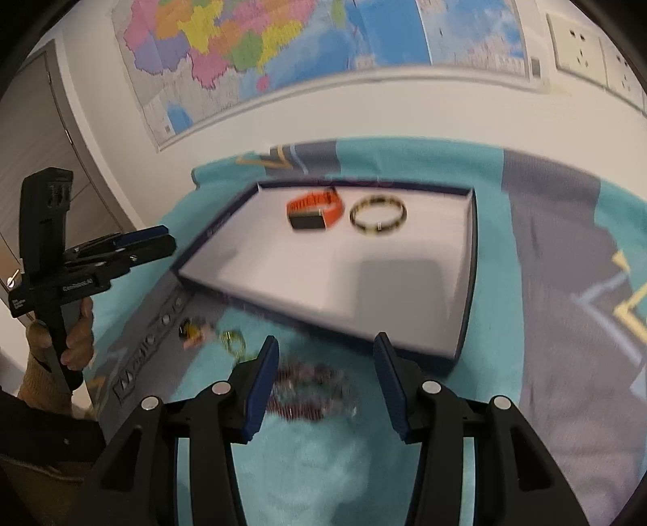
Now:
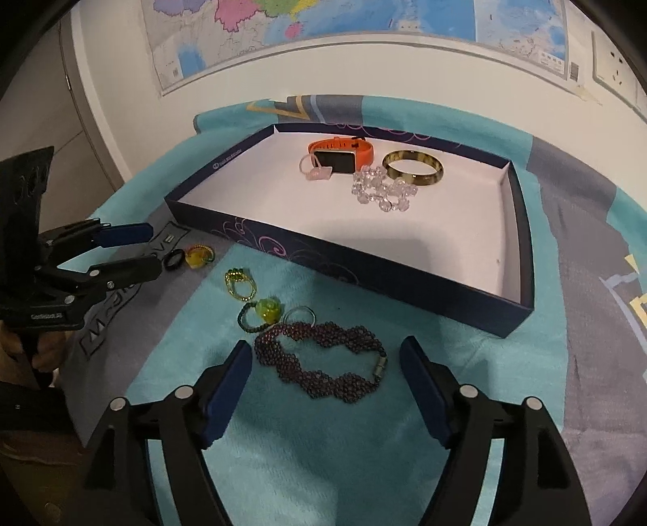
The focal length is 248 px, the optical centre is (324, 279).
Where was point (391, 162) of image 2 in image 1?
[359, 213]
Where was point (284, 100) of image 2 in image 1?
[267, 152]
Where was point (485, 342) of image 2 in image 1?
hidden
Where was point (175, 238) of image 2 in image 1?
[182, 302]
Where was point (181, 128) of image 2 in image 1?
[182, 182]
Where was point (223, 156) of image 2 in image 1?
[215, 222]
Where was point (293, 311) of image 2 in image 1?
hidden
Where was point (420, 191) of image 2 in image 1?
[385, 241]
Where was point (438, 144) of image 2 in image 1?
[401, 185]
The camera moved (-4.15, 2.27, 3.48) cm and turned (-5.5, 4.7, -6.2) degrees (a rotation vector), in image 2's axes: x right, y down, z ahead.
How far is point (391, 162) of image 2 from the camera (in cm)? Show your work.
Match in image 1: (359, 213)
Lens distortion: too large to triangulate
Estimated depth ≈ 23.1 cm
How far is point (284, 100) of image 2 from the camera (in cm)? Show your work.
Match in image 1: (267, 152)
Lens distortion: too large to triangulate
Estimated depth ≈ 35.0 cm
